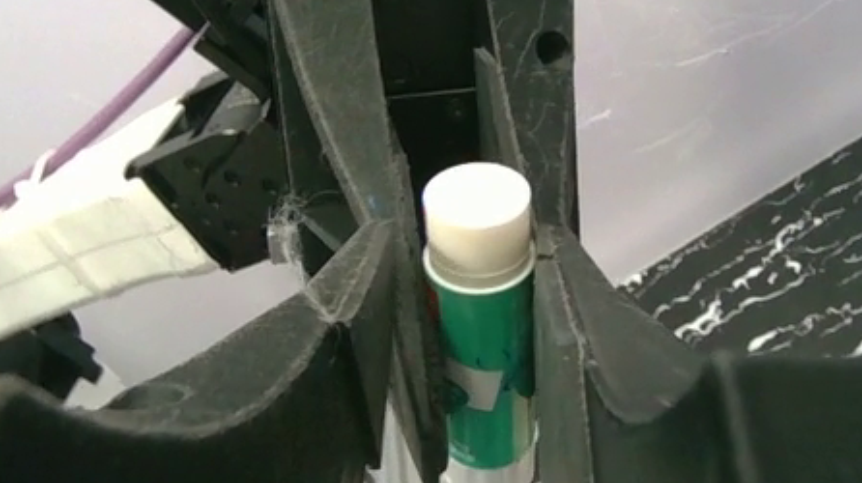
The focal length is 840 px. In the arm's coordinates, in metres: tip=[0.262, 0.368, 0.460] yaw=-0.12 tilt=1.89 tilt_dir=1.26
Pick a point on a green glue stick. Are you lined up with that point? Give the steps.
Green glue stick: pixel (476, 196)
Going straight down, the gripper lands at: (465, 240)
Offset right in the image ≈ 0.010 m
Offset up in the image ≈ -0.008 m (measured in the arm's xy plane; from this camera angle, the point appears above the landing spot)
Image right, in the arm's axes = (cos(yaw), sin(yaw)) = (cos(-0.12), sin(-0.12)) = (0.993, -0.120)
Image up, in the arm's axes = (-sin(yaw), cos(yaw)) = (0.120, 0.993)
Move = offset right × image right + offset up × image up = 0.010 × (0.993, -0.120) + (-0.008) × (0.120, 0.993) = (0.009, -0.009) m
Target = tip + move = (0.262, 0.368) + (0.009, -0.009) = (0.271, 0.359) m
Length of the move = √(0.009² + (-0.009)²) = 0.013 m
Lined up (within 0.02 m)? 0.013 < 0.02, so yes
